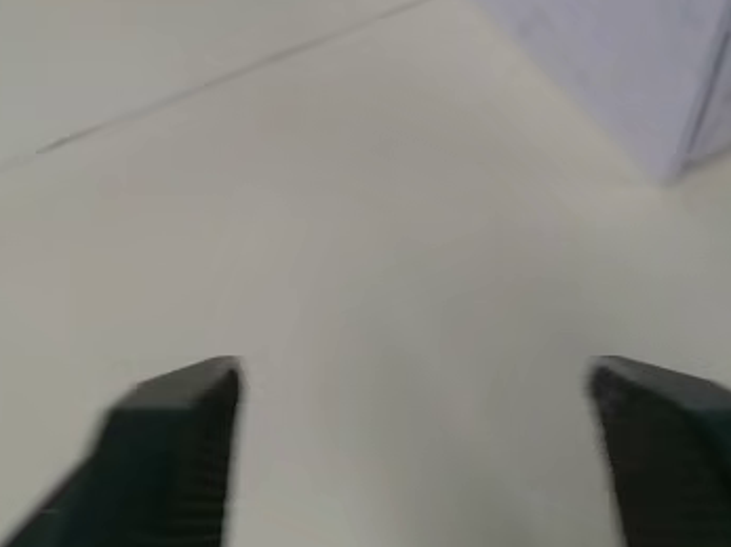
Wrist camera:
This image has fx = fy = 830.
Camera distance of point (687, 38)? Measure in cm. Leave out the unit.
25.6
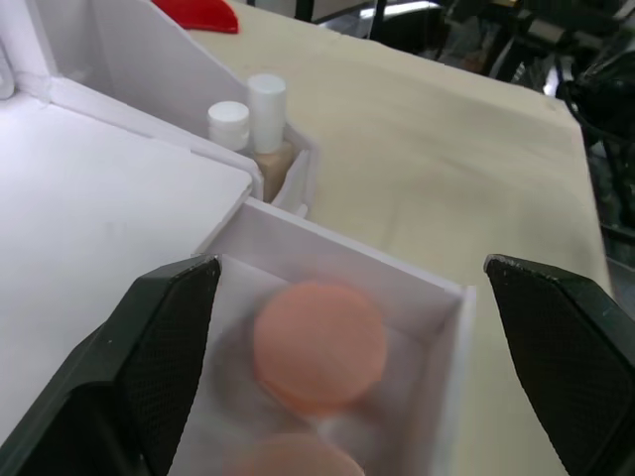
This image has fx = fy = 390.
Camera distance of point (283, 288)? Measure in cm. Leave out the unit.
19.4
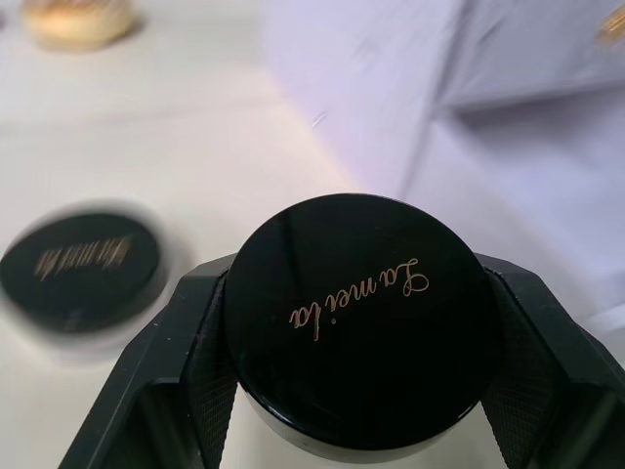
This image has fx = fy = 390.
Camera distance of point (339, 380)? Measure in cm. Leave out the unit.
6.3
